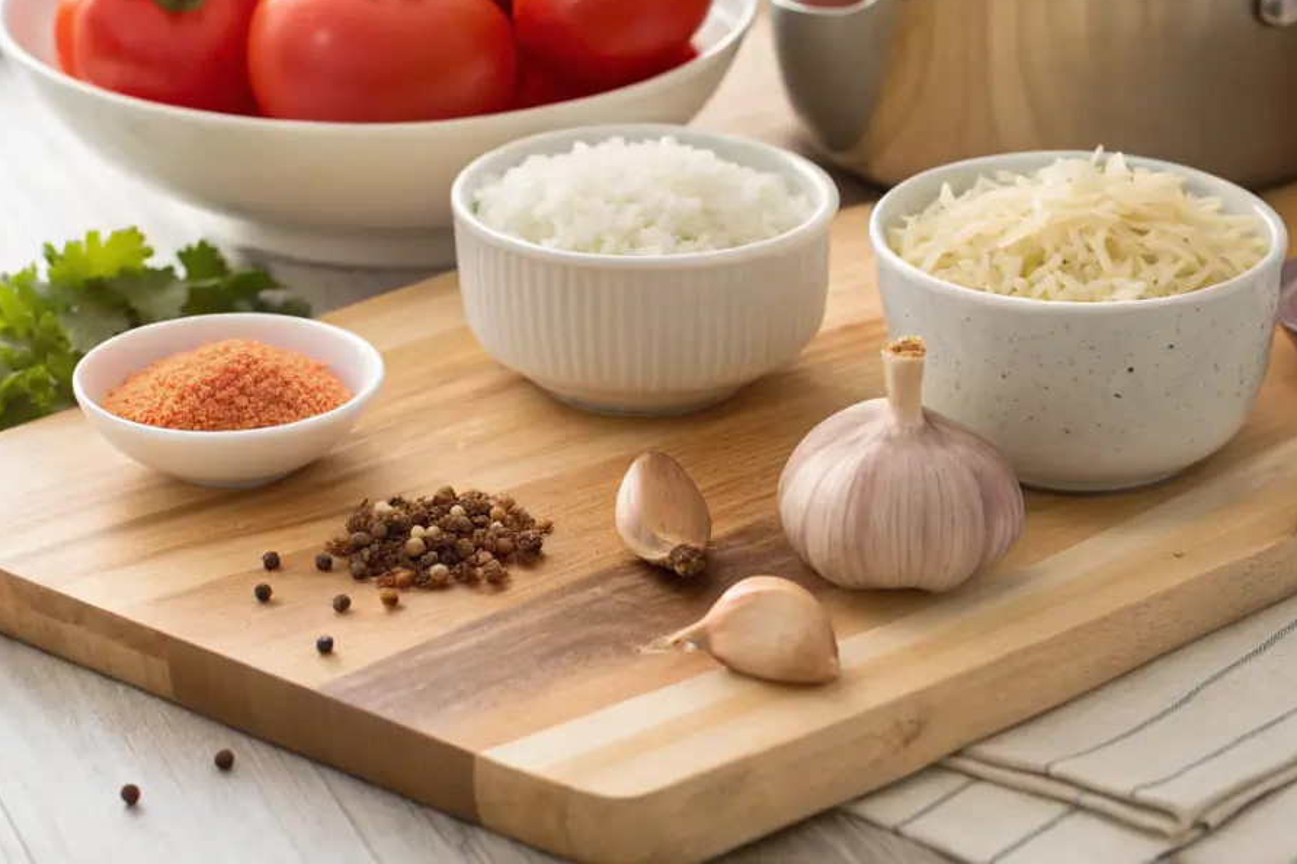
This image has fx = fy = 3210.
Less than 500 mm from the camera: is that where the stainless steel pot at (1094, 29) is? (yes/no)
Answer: no
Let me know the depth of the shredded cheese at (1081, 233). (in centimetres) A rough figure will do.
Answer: 82 cm
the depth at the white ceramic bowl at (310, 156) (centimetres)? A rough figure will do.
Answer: 92 cm
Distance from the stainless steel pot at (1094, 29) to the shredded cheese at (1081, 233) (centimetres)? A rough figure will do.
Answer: 13 cm
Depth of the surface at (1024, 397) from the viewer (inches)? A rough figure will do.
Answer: 32 in
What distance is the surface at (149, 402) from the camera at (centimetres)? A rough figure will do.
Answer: 82 cm
